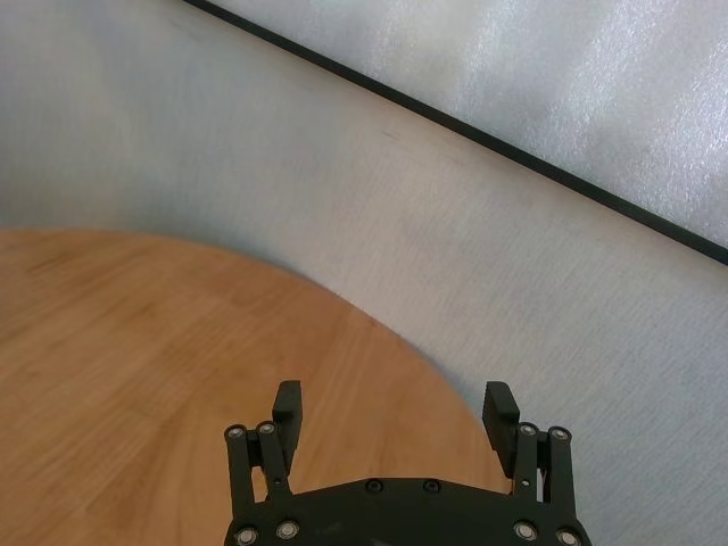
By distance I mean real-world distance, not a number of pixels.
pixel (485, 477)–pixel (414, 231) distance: 256 mm
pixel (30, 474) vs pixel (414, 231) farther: pixel (414, 231)
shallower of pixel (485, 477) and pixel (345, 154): pixel (485, 477)
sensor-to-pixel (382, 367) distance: 475 mm
